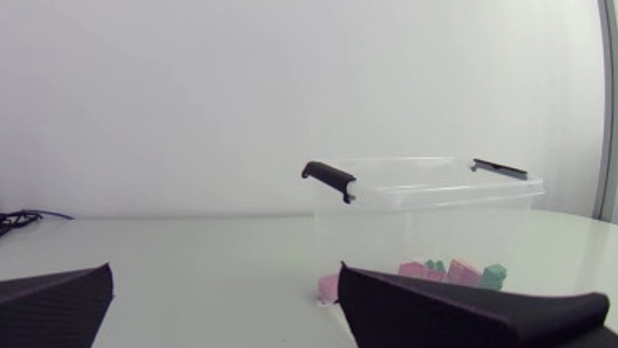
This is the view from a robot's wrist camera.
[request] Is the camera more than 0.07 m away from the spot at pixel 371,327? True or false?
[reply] true
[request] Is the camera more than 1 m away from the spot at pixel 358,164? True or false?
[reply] false
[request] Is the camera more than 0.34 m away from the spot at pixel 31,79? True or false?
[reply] true
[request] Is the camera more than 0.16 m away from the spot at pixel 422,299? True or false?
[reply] false
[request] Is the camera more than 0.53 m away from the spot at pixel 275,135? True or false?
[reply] true
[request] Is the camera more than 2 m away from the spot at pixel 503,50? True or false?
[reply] false
